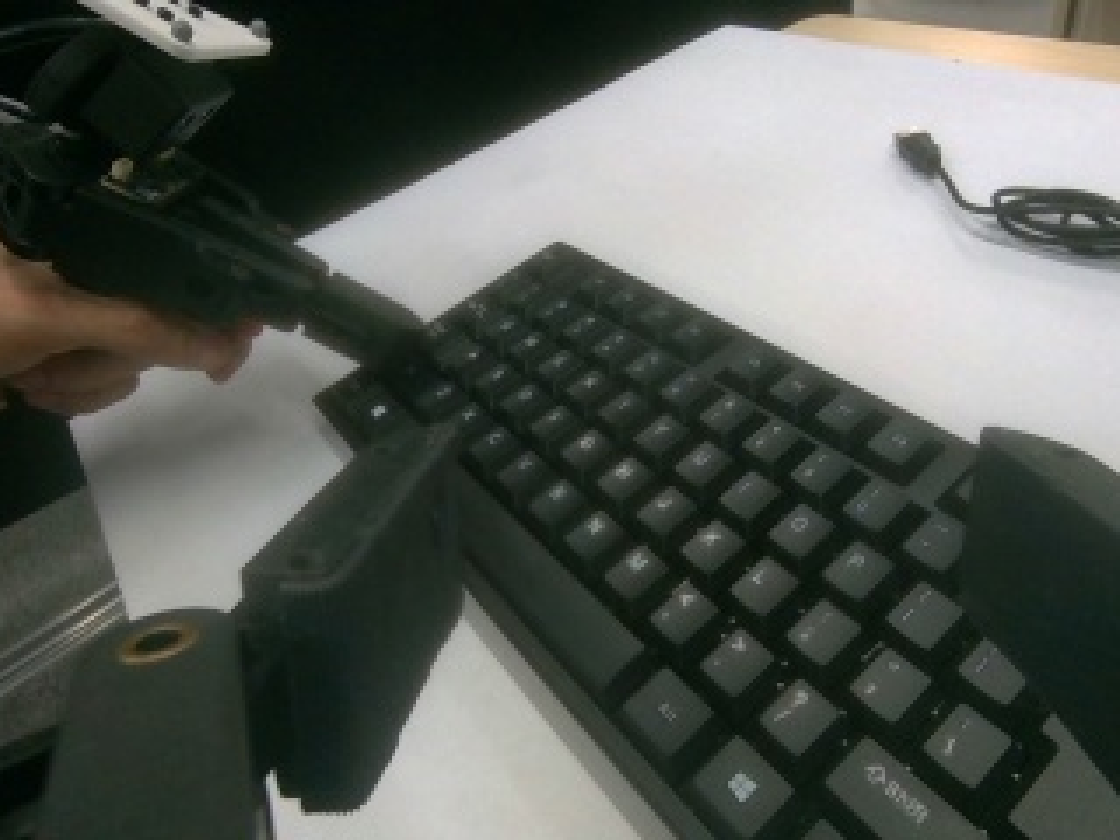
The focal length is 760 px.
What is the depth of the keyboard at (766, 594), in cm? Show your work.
Real size ≈ 12.5 cm
Endpoints: (596, 737), (953, 439)
Size in pixels = √((953 - 596)² + (737 - 439)²) = 465 px
Distance from the camera = focal length · real size / size in pixels = 760 · 12.5 / 465 = 20.4 cm
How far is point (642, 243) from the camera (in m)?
0.366
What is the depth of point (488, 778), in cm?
19.1
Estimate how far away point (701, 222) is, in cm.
37.0
